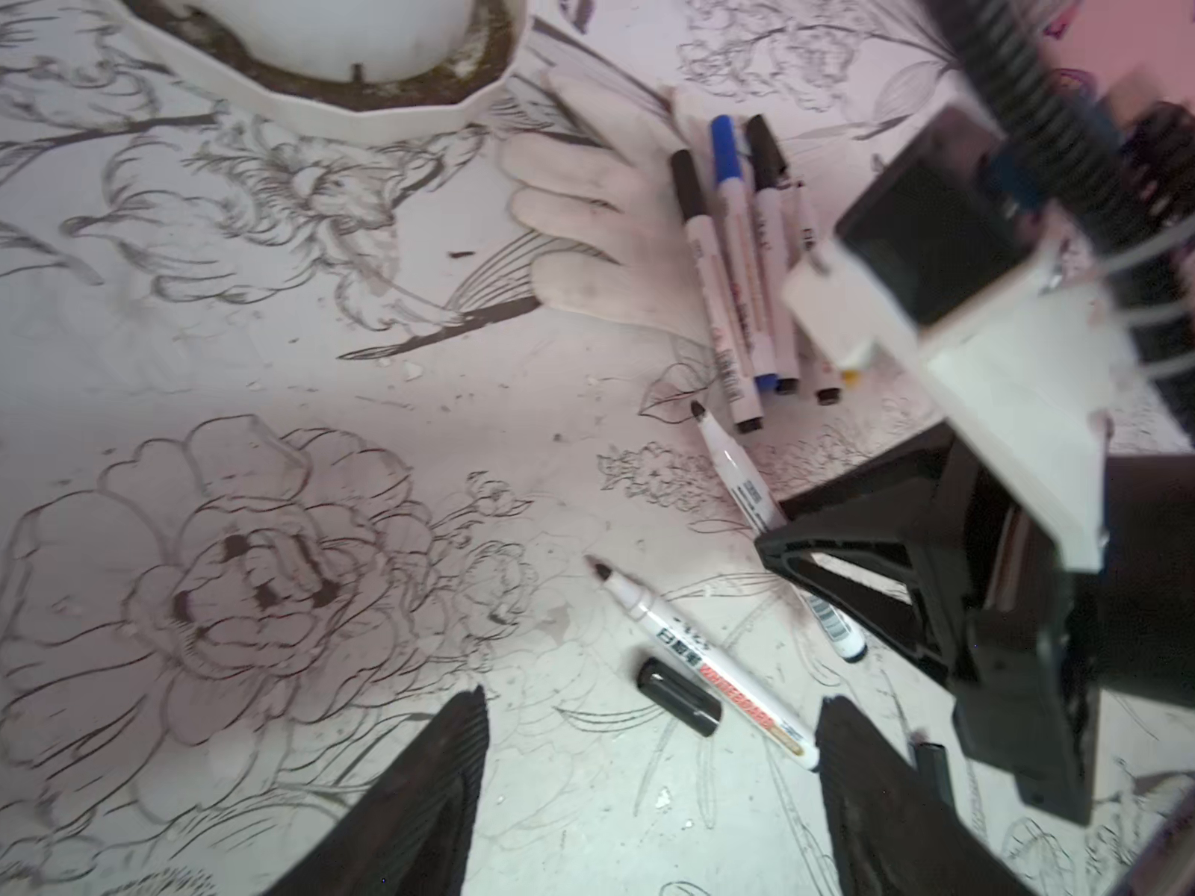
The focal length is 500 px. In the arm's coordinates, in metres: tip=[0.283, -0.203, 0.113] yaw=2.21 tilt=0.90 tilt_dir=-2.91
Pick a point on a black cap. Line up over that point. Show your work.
Black cap: at (679, 698)
Going straight down, the gripper lands at: (528, 678)
Gap right in the picture ~ 0.056 m
Gap up in the picture ~ -0.008 m
Picture right, in the arm's axes = (cos(yaw), sin(yaw)) = (cos(2.21), sin(2.21)) = (-0.597, 0.803)
Picture up, in the arm's axes = (-sin(yaw), cos(yaw)) = (-0.803, -0.597)
Move = gap right * picture right + gap up * picture up = 0.056 * (-0.597, 0.803) + (-0.008) * (-0.803, -0.597) = (-0.027, 0.050) m
New position = tip + move = (0.283, -0.203) + (-0.027, 0.050) = (0.256, -0.153) m
Length of the move = sqrt((-0.027)**2 + 0.050**2) = 0.057 m
Already lined up (within 0.02 m)? 0.057 >= 0.02, so no
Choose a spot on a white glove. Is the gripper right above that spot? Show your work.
White glove: at (607, 231)
Going straight down, the gripper lands at: (528, 678)
Gap right in the picture ~ 0.018 m
Gap up in the picture ~ 0.176 m
Picture right, in the arm's axes = (cos(yaw), sin(yaw)) = (cos(2.21), sin(2.21)) = (-0.597, 0.803)
Picture up, in the arm's axes = (-sin(yaw), cos(yaw)) = (-0.803, -0.597)
Move = gap right * picture right + gap up * picture up = 0.018 * (-0.597, 0.803) + 0.176 * (-0.803, -0.597) = (-0.152, -0.091) m
New position = tip + move = (0.283, -0.203) + (-0.152, -0.091) = (0.131, -0.294) m
Length of the move = sqrt((-0.152)**2 + (-0.091)**2) = 0.177 m
Lined up (within 0.02 m)? 0.177 >= 0.02, so no
